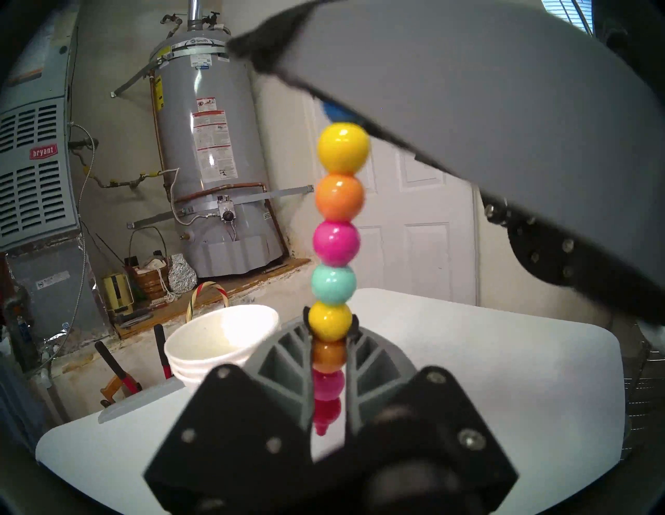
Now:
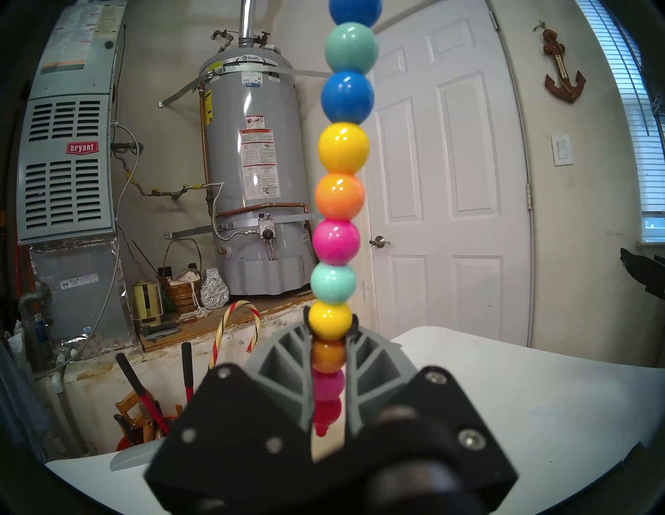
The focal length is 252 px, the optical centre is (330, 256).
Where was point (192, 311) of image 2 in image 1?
[162, 297]
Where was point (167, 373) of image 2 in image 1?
[144, 356]
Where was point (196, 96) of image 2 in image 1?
[146, 83]
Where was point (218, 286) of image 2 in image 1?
[185, 271]
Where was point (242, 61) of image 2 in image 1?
[191, 45]
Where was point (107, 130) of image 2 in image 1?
[64, 131]
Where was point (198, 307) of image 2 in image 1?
[167, 293]
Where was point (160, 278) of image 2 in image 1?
[127, 268]
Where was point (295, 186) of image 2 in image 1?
[252, 165]
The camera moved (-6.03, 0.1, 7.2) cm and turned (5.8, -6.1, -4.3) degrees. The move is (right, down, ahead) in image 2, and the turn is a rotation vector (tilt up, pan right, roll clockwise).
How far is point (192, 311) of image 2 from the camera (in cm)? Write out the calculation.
Same point in image 1: (162, 297)
Lens distortion: too large to triangulate
Estimated depth: about 121.6 cm
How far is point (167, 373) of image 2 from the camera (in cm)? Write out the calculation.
Same point in image 1: (144, 356)
Lens distortion: too large to triangulate
Estimated depth: about 88.3 cm
